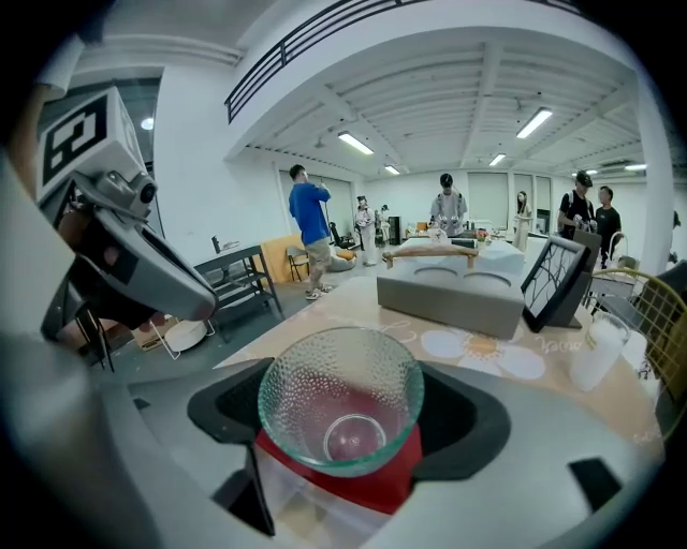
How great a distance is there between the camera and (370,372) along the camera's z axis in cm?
9.6

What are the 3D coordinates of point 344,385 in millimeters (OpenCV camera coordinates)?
(0, 71, 98)

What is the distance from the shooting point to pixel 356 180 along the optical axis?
494.4 cm

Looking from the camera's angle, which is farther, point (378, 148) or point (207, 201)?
point (378, 148)

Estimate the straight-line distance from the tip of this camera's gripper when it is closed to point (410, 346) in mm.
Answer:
152

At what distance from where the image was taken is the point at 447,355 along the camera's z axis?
0.182 m

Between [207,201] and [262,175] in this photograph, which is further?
[262,175]

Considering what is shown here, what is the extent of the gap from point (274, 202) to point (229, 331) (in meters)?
2.597

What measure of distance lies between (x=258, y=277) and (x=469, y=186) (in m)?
6.024

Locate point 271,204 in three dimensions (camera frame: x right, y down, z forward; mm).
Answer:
(-1453, -1536, 2907)

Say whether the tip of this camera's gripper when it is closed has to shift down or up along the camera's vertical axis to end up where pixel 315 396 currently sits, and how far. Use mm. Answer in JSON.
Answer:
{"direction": "down", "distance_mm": 23}

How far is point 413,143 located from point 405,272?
4.323 m

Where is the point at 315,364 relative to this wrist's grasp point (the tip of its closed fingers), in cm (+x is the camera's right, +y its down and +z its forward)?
(-1.2, 0.2, -0.8)

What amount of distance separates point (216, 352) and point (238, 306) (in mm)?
575

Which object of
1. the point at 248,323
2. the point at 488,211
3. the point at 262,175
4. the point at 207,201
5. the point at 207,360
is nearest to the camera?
the point at 207,360

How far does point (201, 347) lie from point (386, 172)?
614.0 centimetres

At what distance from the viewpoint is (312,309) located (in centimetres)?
35.0

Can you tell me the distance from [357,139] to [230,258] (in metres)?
2.703

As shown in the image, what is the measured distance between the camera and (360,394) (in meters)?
0.095

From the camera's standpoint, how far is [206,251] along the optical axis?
212.3 cm

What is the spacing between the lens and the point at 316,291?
2.262 m

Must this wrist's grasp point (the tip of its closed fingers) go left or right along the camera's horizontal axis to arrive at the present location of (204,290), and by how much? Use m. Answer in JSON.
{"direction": "left", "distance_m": 0.089}

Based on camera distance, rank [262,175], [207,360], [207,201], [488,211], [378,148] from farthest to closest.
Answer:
[488,211] > [378,148] > [262,175] > [207,201] > [207,360]

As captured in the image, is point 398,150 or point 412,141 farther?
point 398,150

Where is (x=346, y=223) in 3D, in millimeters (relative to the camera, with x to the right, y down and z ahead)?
(79, -1833, 5003)

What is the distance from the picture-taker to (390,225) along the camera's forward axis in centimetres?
492.0

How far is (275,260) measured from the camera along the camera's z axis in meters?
2.981
